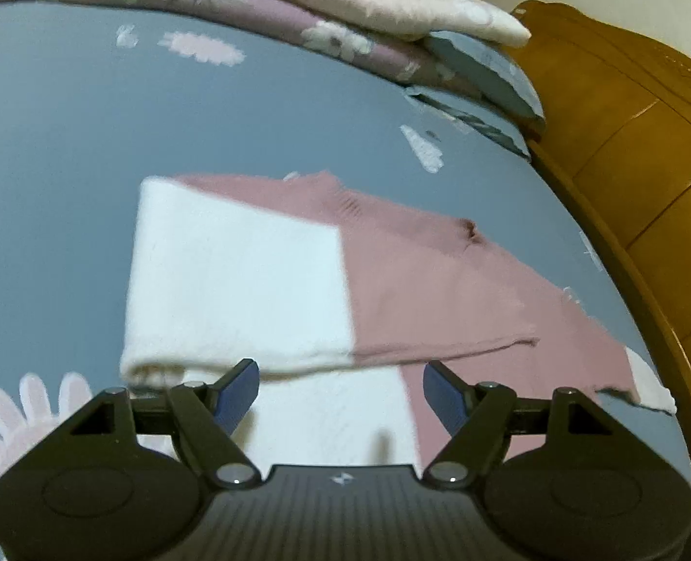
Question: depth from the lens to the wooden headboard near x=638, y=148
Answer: Its depth is about 634 mm.

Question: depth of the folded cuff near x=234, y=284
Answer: Its depth is about 209 mm.

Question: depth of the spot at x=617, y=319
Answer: Its depth is about 532 mm.

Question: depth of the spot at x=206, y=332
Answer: Its depth is about 176 mm.

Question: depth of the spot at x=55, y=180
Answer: Its depth is about 199 mm.

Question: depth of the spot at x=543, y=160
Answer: Its depth is about 877 mm.

